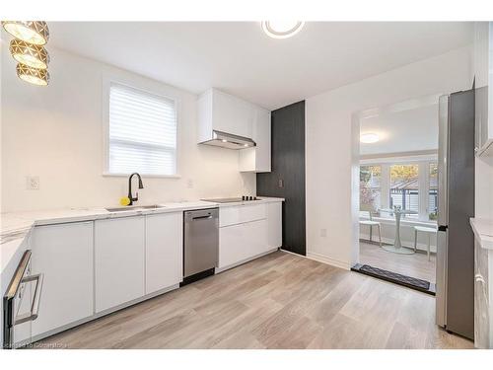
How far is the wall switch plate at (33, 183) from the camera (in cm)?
174.9
